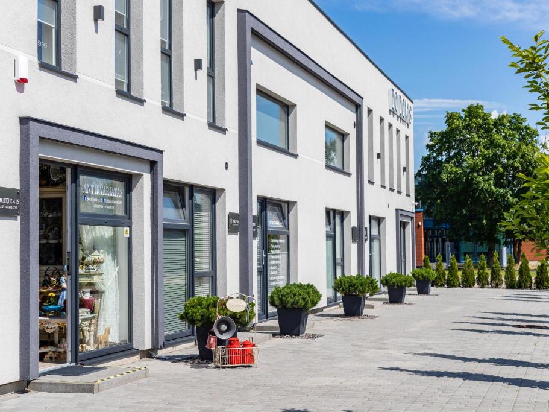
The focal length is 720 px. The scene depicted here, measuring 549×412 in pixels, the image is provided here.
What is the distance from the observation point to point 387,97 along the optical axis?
30.5 m

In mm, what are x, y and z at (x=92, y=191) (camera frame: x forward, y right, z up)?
(10908, -2744, 218)

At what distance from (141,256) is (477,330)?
893 cm

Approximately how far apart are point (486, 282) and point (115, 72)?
99.9 ft

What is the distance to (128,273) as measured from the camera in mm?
11859

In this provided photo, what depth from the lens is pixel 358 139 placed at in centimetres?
2583

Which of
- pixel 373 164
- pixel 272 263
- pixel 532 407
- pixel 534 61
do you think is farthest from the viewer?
pixel 373 164

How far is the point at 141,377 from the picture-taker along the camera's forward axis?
33.3 ft

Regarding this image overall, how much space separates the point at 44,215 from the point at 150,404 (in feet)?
13.4

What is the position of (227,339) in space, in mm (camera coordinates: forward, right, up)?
(11138, -724, -2053)

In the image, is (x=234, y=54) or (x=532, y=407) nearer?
(x=532, y=407)

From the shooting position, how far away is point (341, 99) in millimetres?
24221

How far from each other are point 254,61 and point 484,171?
37719 millimetres

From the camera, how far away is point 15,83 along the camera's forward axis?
9013mm

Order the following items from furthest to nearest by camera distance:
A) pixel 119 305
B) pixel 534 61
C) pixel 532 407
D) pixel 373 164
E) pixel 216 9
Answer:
pixel 373 164, pixel 216 9, pixel 119 305, pixel 532 407, pixel 534 61

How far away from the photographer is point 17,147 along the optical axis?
9.00 m

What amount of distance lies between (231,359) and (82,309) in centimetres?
236

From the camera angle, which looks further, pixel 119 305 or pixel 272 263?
pixel 272 263

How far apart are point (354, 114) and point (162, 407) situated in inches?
748

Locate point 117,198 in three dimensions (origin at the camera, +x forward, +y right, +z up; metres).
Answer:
(11.64, -2.52, 0.12)

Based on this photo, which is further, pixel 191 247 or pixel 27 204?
pixel 191 247

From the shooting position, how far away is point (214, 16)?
15.0m

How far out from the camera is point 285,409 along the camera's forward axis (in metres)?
8.05
